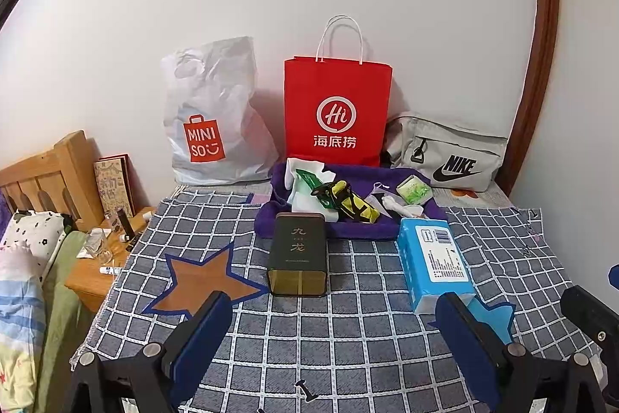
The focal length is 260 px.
Q1. Would the horizontal pixel coordinate of the centre be larger than that of the grey Nike pouch?
A1. no

Q2. If the blue tissue pack and the small green packet @ (x=413, y=189) were slid sideways until both sat on one line of sight from the camera, which would be hidden behind the other, the small green packet @ (x=413, y=189) or the blue tissue pack?
A2. the small green packet

